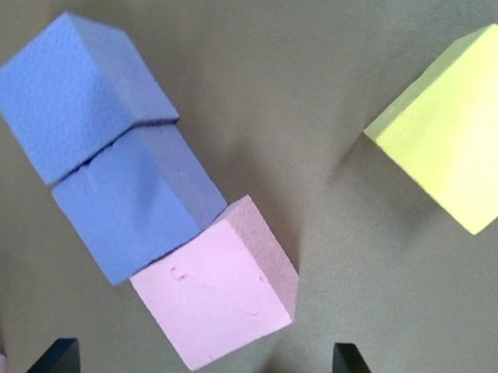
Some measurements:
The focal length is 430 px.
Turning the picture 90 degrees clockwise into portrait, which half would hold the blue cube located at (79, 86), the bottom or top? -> top
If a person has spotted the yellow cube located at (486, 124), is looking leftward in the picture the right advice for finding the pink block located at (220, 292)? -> yes
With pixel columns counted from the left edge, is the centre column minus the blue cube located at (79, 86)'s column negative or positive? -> positive
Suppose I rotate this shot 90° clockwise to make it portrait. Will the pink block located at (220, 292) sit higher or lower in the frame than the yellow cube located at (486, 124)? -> higher
